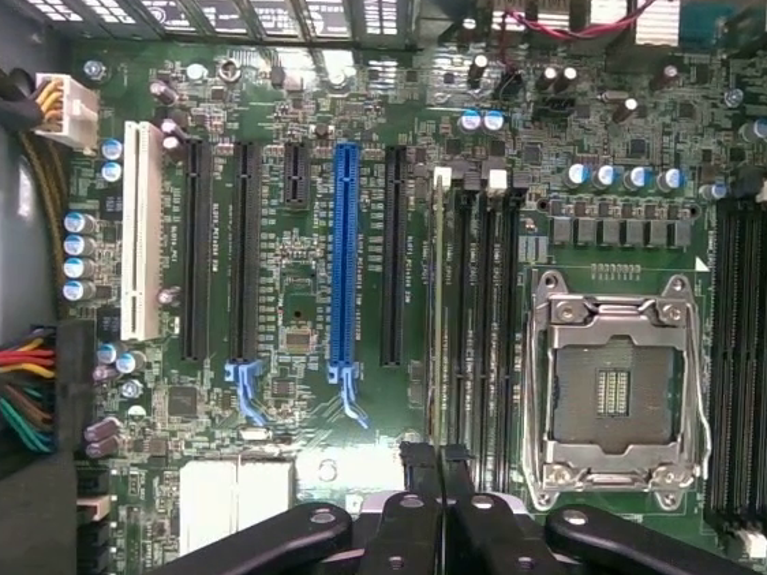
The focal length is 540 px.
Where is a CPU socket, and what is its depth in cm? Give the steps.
Position in the image: (613, 388)
Endpoints: (616, 295), (616, 489)
Apparent size = 489 - 295 = 194 px
Actual size: about 8.3 cm
Distance from the camera = focal length * actual size / apparent size = 540 * 8.3 / 194 = 23.1 cm
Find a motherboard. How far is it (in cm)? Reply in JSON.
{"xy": [350, 258], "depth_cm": 21.9}
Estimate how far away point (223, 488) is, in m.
0.220
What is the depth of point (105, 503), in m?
0.223
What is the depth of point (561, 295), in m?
0.228
